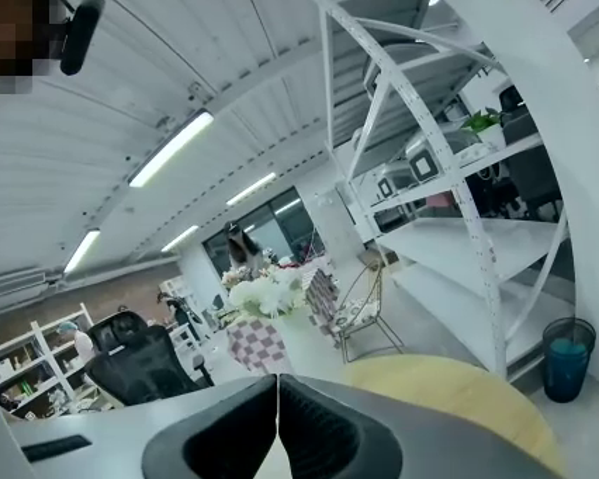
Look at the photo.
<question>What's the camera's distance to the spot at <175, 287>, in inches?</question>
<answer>about 169.7 inches</answer>
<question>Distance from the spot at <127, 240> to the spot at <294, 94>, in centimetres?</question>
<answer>about 429.9 centimetres</answer>
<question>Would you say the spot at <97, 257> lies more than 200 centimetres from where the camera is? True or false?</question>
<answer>true</answer>
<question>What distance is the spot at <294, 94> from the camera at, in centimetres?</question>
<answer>about 282.1 centimetres</answer>
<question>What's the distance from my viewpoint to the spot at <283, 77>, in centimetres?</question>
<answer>about 238.2 centimetres</answer>
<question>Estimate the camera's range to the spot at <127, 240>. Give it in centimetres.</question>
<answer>about 381.2 centimetres</answer>
